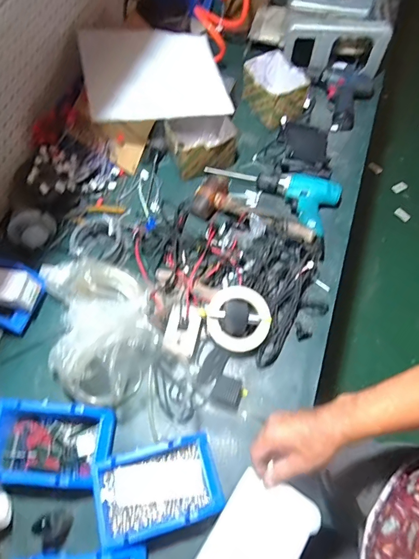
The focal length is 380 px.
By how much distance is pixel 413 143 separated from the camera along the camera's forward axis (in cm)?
194.2

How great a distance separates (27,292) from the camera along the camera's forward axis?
70.0 centimetres

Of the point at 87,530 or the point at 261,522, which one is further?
the point at 87,530

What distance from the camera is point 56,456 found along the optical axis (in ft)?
2.054

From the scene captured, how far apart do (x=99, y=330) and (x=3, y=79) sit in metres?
0.520

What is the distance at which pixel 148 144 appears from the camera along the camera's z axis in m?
0.942

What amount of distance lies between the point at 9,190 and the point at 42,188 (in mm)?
100

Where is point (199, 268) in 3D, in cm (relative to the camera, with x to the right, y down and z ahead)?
(-1.9, -2.1, 77.5)

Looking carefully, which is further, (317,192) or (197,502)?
(317,192)

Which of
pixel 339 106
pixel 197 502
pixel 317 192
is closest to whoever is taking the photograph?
pixel 197 502

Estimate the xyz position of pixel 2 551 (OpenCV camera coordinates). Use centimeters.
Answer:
(-32.1, 42.3, 59.8)

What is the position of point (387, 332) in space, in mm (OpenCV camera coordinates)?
(708, 212, 1533)

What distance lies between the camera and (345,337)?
1.506 metres

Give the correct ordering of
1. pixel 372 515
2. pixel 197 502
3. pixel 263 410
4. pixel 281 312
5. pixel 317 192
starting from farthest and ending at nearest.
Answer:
pixel 317 192 > pixel 281 312 > pixel 263 410 > pixel 197 502 > pixel 372 515

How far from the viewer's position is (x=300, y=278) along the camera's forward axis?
74.3 cm

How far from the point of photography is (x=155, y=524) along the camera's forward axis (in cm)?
56.5

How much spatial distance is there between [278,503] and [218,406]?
191mm

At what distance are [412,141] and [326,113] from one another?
3.819 ft

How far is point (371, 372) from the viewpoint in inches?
56.86

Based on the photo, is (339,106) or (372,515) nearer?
(372,515)

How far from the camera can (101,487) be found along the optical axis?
0.579 meters

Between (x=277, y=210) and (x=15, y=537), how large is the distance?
79.0cm

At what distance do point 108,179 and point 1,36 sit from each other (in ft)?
1.052
